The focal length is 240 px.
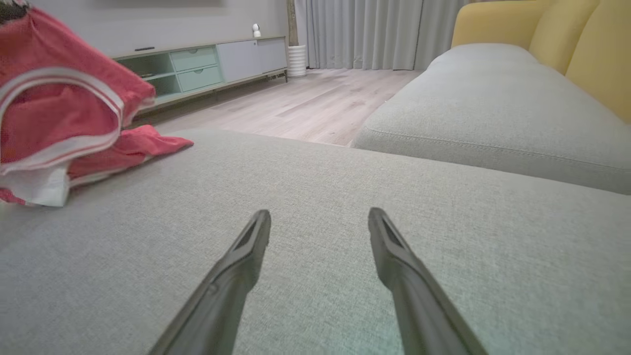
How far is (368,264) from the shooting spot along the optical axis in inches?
6.85

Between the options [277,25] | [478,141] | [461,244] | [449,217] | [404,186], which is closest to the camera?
[461,244]

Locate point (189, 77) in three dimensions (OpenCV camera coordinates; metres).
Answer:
(-1.041, -0.994, 1.984)

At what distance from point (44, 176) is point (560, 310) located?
19.76 inches

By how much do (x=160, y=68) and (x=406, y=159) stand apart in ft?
7.512

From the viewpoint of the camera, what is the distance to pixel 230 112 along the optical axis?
6.691 ft

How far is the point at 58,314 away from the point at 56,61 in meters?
0.281

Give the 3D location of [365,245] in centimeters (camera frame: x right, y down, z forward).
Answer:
(3.9, 3.7, 18.9)

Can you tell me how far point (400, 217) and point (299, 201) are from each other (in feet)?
0.313

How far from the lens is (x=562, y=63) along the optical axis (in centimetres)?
107.5

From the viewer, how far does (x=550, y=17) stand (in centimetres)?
145.3

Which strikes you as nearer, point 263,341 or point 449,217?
point 263,341

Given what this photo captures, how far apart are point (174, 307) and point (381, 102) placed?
2092 mm

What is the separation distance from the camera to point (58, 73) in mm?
264

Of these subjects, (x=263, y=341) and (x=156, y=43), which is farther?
(x=156, y=43)

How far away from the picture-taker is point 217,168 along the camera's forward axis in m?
0.325

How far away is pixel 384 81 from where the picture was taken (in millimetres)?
2690

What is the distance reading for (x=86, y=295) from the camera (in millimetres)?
178

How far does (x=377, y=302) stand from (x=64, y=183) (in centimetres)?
38.7

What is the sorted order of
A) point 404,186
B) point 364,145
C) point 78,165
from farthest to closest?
point 364,145 > point 78,165 > point 404,186

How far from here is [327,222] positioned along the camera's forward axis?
0.702 feet

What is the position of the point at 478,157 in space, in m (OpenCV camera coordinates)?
(0.310, -0.076, 0.458)

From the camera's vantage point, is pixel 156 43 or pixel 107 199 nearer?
pixel 107 199
